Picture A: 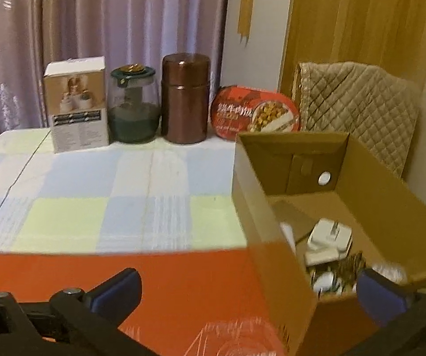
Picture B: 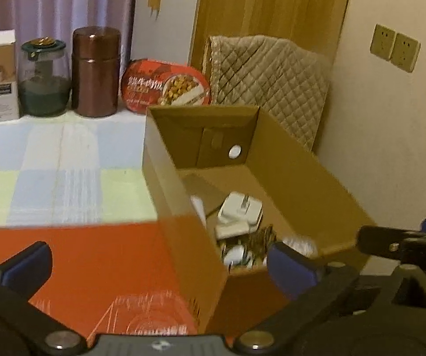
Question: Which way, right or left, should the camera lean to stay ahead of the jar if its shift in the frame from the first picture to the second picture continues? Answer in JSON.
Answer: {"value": "left"}

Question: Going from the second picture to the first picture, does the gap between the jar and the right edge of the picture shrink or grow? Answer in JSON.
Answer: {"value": "shrink"}

